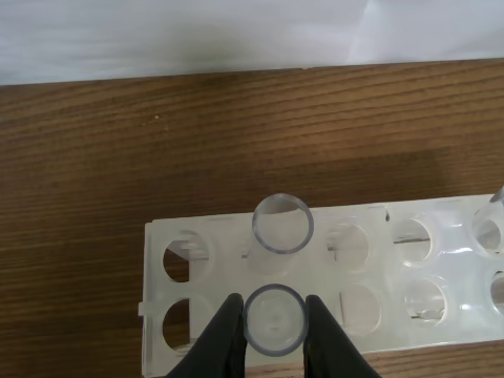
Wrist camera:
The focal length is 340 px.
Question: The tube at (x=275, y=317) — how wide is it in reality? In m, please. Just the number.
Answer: 0.015

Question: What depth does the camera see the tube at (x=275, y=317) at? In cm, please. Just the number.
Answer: 8.3

